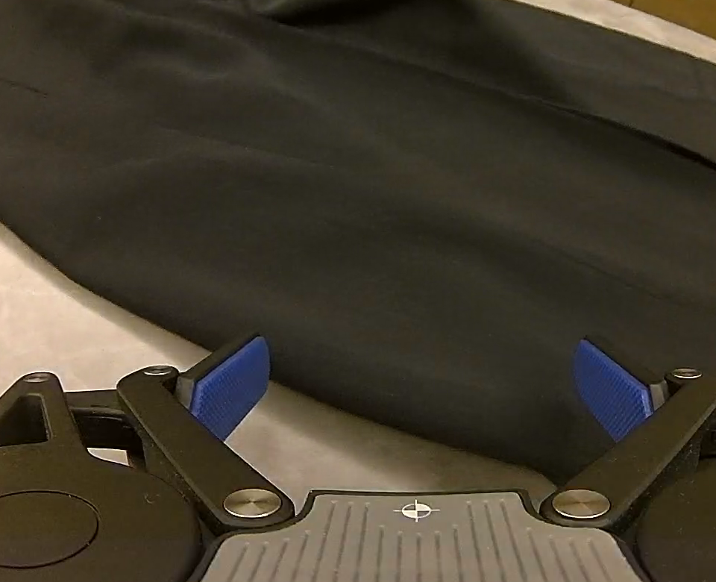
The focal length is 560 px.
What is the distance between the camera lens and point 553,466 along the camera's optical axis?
6.38 inches

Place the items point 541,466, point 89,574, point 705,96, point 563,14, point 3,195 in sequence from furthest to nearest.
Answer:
point 563,14, point 705,96, point 3,195, point 541,466, point 89,574

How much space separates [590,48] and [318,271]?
30.8 centimetres

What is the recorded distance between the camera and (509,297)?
0.201 meters

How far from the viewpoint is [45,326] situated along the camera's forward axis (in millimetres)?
187

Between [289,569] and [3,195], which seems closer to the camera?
[289,569]

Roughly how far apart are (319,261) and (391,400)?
60 mm

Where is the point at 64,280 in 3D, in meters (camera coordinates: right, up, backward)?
(-0.117, 0.001, -0.201)

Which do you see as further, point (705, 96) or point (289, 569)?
point (705, 96)

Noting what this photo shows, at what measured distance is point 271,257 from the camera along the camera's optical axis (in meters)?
0.205

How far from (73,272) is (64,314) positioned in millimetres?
18

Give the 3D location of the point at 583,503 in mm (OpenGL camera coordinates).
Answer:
(27, -27, -61)

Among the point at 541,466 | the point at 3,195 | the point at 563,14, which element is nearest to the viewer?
the point at 541,466

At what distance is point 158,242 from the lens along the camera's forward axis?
0.207m

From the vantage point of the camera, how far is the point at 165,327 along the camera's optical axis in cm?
19.1

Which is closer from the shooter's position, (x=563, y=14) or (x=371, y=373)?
(x=371, y=373)

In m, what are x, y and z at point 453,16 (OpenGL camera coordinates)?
(0.055, 0.164, -0.302)

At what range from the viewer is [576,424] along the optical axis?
16.8cm

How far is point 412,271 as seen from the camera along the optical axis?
0.671 ft

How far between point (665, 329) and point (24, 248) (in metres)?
0.267

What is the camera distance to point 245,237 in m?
0.209

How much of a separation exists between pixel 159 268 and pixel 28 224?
72 millimetres

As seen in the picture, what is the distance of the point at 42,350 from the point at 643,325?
0.227 m
